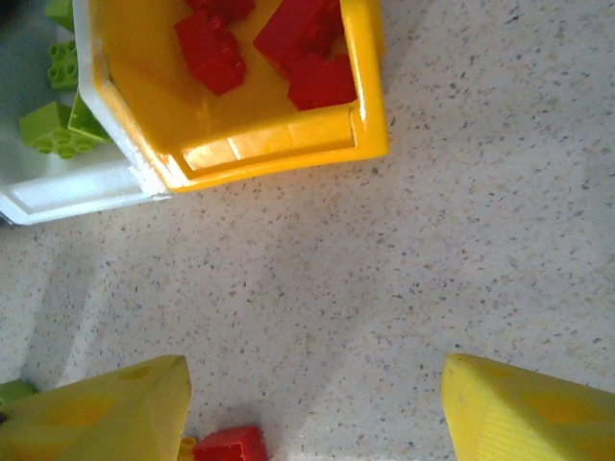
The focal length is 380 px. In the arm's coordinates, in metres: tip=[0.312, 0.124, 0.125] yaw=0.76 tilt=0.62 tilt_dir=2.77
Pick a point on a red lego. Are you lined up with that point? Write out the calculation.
Red lego: at (231, 447)
Going straight down, the gripper lands at: (376, 317)
Gap right in the image ≈ -0.075 m
Gap up in the image ≈ -0.068 m
Image right, in the arm's axes = (cos(yaw), sin(yaw)) = (cos(0.76), sin(0.76)) = (0.725, 0.689)
Image up, in the arm's axes = (-sin(yaw), cos(yaw)) = (-0.689, 0.725)
Move = gap right × image right + gap up × image up = -0.075 × (0.725, 0.689) + (-0.068) × (-0.689, 0.725) = (-0.008, -0.101) m
Goal = tip + move = (0.312, 0.124) + (-0.008, -0.101) = (0.304, 0.023) m
Length of the move = √((-0.008)² + (-0.101)²) = 0.101 m
Lined up (within 0.02 m)? 0.101 ≥ 0.02, so no
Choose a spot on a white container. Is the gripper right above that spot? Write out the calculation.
White container: at (67, 197)
Going straight down, the gripper lands at: (376, 317)
Gap right in the image ≈ -0.174 m
Gap up in the image ≈ 0.071 m
Image right, in the arm's axes = (cos(yaw), sin(yaw)) = (cos(0.76), sin(0.76)) = (0.725, 0.689)
Image up, in the arm's axes = (-sin(yaw), cos(yaw)) = (-0.689, 0.725)
Move = gap right × image right + gap up × image up = -0.174 × (0.725, 0.689) + 0.071 × (-0.689, 0.725) = (-0.175, -0.068) m
Goal = tip + move = (0.312, 0.124) + (-0.175, -0.068) = (0.137, 0.056) m
Length of the move = √((-0.175)² + (-0.068)²) = 0.188 m
Lined up (within 0.02 m)? 0.188 ≥ 0.02, so no
